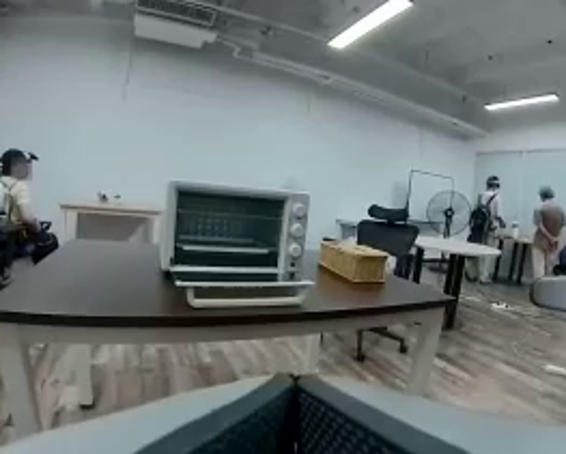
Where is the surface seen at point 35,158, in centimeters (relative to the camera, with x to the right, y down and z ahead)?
(-195.1, -53.6, 219.1)

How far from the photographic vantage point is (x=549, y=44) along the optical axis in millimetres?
3637

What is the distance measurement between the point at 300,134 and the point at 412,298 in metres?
4.16

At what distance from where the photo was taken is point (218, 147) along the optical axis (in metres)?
4.31

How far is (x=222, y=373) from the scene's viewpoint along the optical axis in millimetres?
1760

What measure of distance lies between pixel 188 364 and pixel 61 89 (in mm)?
3724

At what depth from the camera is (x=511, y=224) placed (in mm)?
5216

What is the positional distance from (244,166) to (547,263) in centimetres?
465.1

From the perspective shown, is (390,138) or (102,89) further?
(390,138)

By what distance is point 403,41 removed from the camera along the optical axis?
4569 mm

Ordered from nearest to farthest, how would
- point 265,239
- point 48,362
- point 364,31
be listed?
point 265,239 < point 48,362 < point 364,31

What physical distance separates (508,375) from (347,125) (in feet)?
13.79

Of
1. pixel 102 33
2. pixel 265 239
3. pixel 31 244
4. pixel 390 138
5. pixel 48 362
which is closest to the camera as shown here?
pixel 265 239

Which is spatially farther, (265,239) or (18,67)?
(18,67)

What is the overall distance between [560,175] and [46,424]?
6949 mm

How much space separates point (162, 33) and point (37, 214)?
8.890ft

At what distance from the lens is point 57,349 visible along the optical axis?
1.69 metres

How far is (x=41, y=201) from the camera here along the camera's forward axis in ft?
11.51

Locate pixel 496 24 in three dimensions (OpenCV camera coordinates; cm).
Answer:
(295.8, -282.3, 358.9)

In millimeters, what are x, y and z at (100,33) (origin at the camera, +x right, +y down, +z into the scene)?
(-2367, -2485, 3513)

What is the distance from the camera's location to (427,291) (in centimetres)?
100.2

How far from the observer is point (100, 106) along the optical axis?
12.004ft

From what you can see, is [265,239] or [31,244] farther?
[31,244]
